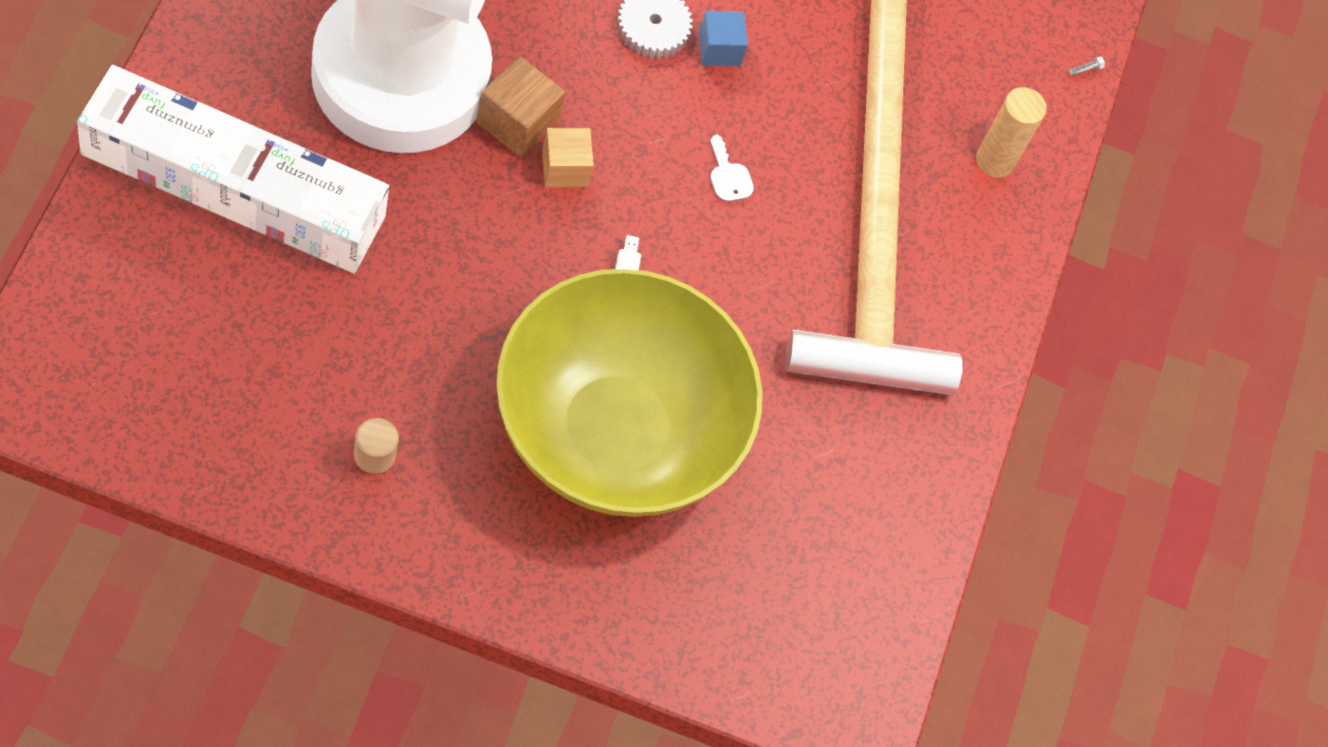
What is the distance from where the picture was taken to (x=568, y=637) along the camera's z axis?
4.784ft

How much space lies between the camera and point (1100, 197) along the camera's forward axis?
261.6 cm

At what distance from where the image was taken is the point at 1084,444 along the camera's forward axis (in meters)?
2.484

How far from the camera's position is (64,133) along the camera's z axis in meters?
2.447

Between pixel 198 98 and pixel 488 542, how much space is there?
35.7 cm

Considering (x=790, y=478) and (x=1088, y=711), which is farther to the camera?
(x=1088, y=711)

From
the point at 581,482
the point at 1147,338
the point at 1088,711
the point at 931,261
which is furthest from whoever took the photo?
the point at 1147,338

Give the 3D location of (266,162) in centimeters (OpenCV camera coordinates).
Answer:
(-24.8, -13.2, 151.4)

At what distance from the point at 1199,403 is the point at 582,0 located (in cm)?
110.3

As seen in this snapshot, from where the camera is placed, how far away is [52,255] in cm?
151.0

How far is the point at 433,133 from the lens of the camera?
1.564 m

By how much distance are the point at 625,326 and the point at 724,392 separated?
3.00 inches

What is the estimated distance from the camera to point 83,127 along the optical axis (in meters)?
1.510

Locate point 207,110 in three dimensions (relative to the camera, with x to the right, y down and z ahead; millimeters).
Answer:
(-286, -165, 1523)

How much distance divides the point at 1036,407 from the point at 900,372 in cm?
97.6

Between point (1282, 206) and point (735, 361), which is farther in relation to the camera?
point (1282, 206)

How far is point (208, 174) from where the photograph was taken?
4.933 feet
